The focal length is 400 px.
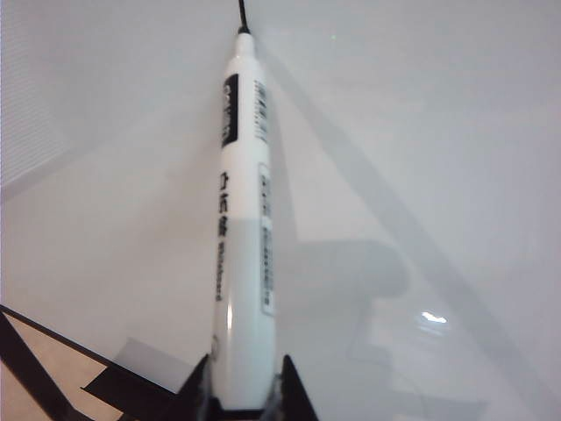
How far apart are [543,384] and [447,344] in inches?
1.72

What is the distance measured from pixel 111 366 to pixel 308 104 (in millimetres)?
446

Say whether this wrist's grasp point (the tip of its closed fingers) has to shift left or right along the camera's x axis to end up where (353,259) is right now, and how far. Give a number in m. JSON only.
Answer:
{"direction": "right", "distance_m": 0.042}

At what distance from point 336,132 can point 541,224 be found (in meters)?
0.08

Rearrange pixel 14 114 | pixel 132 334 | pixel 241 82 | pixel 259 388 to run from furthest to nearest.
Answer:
pixel 132 334, pixel 14 114, pixel 241 82, pixel 259 388

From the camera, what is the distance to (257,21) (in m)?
0.14

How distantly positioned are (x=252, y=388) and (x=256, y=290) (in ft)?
0.07

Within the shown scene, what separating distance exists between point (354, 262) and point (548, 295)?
0.256 ft

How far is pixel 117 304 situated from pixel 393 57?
31.9 cm

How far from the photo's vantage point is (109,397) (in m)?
0.45

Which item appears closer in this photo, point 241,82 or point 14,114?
point 241,82

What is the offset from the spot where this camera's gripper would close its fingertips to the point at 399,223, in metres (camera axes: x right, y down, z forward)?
(0.056, -0.031, 0.071)

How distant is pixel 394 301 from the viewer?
195 millimetres

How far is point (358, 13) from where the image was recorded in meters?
0.13

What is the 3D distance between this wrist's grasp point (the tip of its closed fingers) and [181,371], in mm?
319

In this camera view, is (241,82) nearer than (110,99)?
Yes

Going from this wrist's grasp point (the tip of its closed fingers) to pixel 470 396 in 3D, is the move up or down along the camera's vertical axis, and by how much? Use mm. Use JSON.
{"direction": "down", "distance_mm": 61}

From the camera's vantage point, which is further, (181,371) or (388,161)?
(181,371)

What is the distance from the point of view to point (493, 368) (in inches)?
7.52

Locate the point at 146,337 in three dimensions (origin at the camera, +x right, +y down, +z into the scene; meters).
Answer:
(-0.127, 0.117, 0.367)

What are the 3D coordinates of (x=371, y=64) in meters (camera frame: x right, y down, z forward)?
(0.029, -0.049, 0.134)

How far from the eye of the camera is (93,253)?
315 millimetres

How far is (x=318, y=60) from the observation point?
0.14 meters

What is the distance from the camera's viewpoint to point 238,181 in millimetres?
111

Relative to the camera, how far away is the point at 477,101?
0.13 meters

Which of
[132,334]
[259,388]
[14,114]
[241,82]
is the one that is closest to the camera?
[259,388]

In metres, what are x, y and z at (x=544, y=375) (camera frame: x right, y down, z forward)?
(0.117, 0.075, 0.179)
